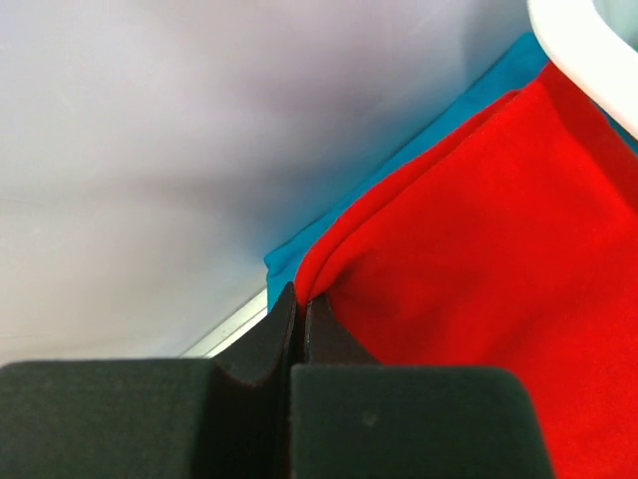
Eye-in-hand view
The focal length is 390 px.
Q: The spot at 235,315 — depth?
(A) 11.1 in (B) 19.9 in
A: A
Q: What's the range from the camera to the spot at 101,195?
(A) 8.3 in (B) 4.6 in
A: B
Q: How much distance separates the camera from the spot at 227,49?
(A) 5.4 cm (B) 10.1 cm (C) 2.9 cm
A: B
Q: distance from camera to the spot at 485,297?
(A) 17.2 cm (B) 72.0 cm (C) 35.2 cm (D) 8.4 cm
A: A
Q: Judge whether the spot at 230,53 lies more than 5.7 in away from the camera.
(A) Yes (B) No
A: B
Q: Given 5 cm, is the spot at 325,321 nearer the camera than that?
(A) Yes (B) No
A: B
